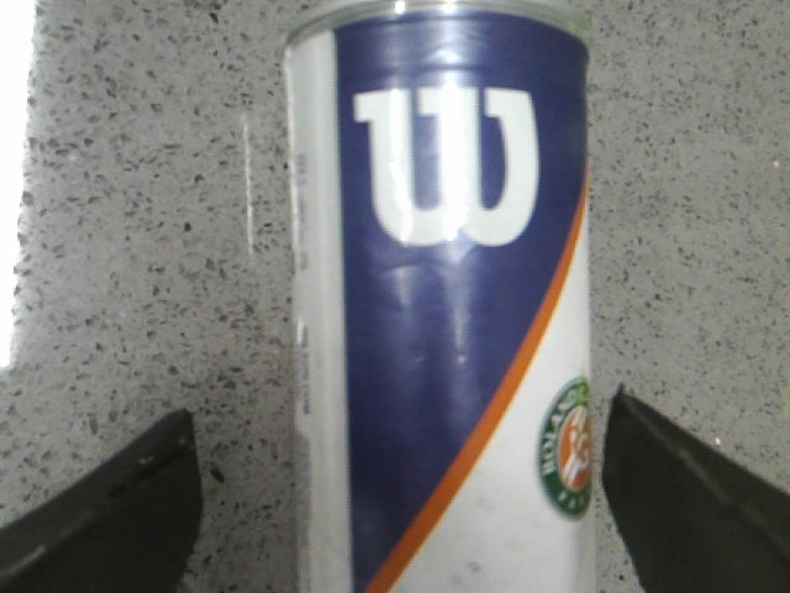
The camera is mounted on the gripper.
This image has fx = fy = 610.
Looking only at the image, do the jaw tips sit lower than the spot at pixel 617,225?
Yes.

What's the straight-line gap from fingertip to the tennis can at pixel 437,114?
64 mm.

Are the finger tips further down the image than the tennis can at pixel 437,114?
Yes.

